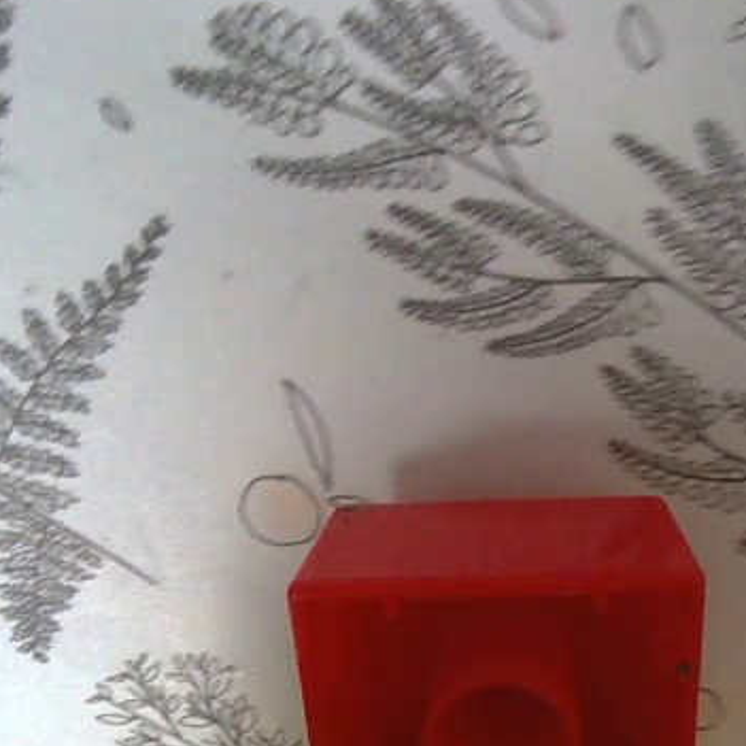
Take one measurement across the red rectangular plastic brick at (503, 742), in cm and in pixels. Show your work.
Physical size ≈ 3.0 cm
Edges: (311, 742), (693, 742)
Size in the image = 693 - 311 = 382 px
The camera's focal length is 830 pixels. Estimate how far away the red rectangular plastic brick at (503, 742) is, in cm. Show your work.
Distance from the camera = focal length × physical size / size in the image = 830 × 3.0 / 382 = 6.5 cm
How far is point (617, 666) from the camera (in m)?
0.064
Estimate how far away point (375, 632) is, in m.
0.063
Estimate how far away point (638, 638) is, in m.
0.063
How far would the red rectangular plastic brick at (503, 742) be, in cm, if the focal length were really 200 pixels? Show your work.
Distance from the camera = focal length × physical size / size in the image = 200 × 3.0 / 382 = 1.6 cm
